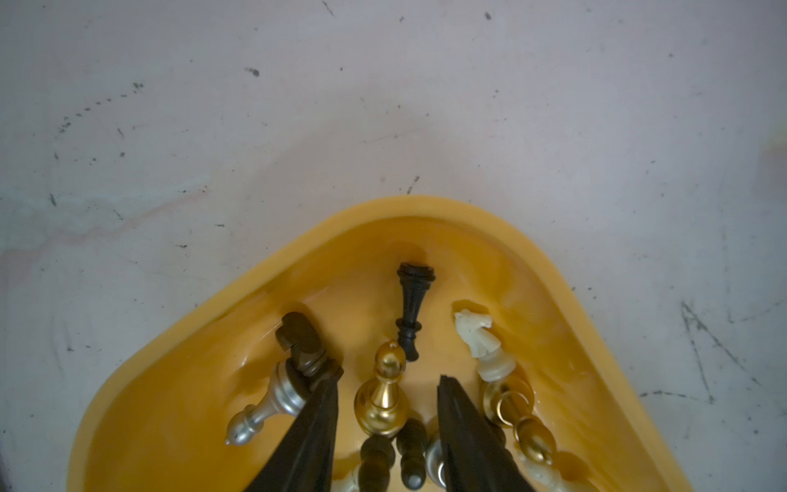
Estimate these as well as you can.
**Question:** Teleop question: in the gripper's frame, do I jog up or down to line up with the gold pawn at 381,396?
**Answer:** down

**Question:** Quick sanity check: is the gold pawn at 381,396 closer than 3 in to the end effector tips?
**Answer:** yes

